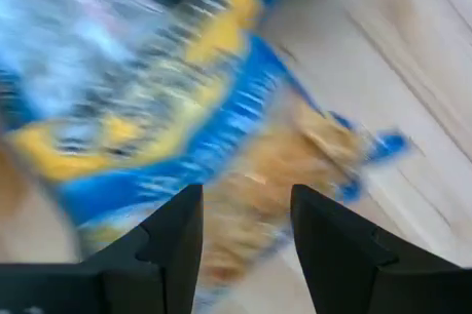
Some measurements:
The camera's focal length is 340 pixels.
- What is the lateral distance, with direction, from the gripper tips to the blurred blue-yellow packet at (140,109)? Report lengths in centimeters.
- That's 4.4 cm left.
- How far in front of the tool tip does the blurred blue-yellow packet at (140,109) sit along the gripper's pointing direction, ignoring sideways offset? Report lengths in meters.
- 0.043 m or so.
